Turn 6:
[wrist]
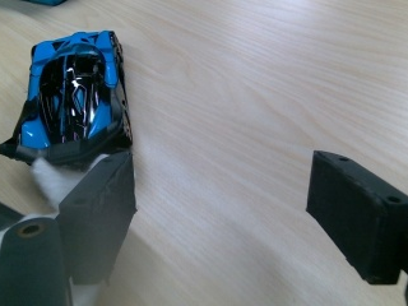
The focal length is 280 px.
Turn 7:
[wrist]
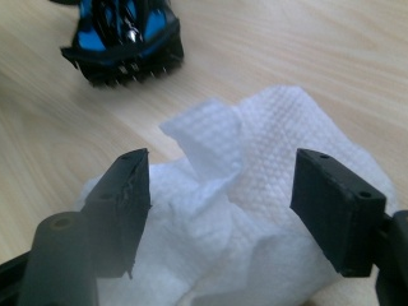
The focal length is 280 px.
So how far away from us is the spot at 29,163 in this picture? 15.6 centimeters.
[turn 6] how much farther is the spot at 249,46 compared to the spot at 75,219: 17.4 centimeters behind.
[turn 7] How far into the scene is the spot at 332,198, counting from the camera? It's 7.0 centimeters away.
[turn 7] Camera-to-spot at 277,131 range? Depth: 13.1 centimeters.
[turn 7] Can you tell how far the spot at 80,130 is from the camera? The camera is 16.4 centimeters from the spot at 80,130.
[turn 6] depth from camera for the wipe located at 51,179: Looks like 14.4 centimeters.
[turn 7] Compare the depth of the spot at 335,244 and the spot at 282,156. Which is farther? It's the spot at 282,156.
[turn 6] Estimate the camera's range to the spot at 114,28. I'd estimate 26.7 centimeters.
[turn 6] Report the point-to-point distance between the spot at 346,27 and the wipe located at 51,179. Roughly 26.5 centimeters in a straight line.
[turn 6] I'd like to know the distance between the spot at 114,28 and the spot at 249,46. Estimated: 13.3 centimeters.
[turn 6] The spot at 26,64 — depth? The camera is 24.1 centimeters from the spot at 26,64.
